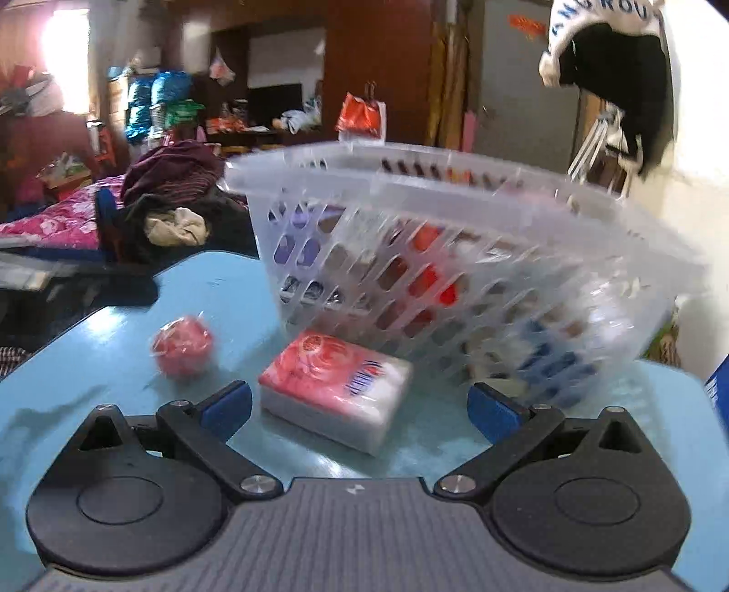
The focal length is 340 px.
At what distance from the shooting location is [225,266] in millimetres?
348

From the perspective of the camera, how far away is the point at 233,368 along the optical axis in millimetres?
216

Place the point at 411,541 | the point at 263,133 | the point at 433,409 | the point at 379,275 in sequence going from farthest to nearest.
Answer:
the point at 263,133, the point at 433,409, the point at 379,275, the point at 411,541

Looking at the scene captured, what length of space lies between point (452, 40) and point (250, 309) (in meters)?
2.67

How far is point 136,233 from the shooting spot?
0.76 m

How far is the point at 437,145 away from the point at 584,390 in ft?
8.10

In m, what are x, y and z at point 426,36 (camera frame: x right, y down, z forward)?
(0.427, -1.748, 1.679)

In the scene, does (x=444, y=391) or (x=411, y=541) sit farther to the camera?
(x=444, y=391)

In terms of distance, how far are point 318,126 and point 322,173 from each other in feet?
8.21

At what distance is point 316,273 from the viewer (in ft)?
0.62

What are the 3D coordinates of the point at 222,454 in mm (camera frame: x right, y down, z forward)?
(-30, 33, 65)

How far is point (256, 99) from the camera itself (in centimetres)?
253.3

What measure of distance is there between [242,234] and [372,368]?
985mm

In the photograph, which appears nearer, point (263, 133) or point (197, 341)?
point (197, 341)

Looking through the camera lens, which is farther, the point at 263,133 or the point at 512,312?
the point at 263,133

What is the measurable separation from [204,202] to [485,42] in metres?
2.22

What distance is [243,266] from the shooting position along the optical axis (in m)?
0.35

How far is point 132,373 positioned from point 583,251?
273 millimetres

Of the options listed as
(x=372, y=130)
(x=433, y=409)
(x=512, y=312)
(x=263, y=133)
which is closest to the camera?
(x=512, y=312)

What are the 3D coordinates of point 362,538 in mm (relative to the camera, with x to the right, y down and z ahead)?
(0, 37, 44)

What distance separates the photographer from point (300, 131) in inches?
91.24

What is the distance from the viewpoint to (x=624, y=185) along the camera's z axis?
102.6cm

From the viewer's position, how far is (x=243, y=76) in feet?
8.41
